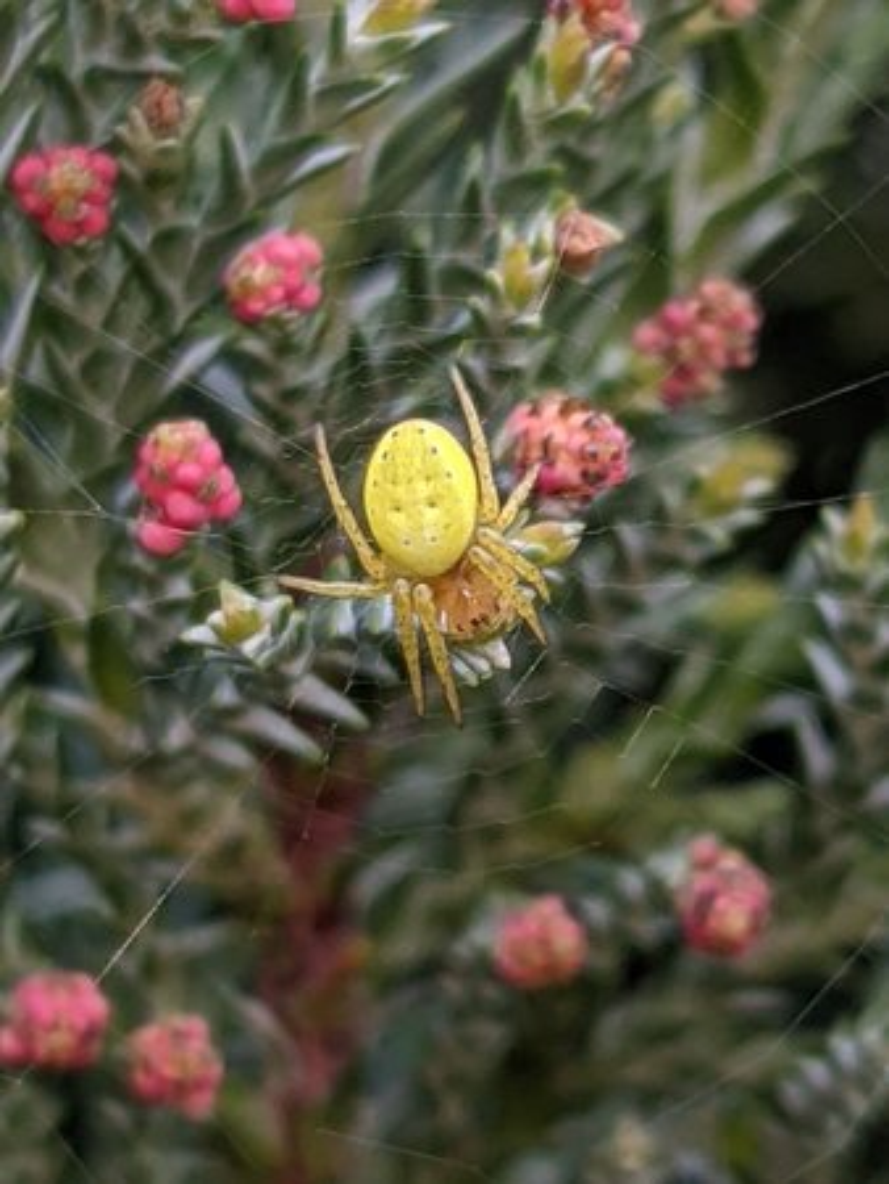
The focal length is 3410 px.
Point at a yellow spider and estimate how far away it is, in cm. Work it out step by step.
Pixel: (435, 543)
Edges: (406, 419), (458, 722)
Span in pixels = √((458 - 406)² + (722 - 419)²) = 307 px
Actual span ≈ 1.3 cm
Distance from the camera = focal length × actual span / span in pixels = 3410 × 1.3 / 307 = 14.4 cm
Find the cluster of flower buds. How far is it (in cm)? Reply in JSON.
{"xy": [182, 485], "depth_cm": 12.6}
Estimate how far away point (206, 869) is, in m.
0.141
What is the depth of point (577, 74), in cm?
13.4
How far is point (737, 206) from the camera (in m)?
0.146
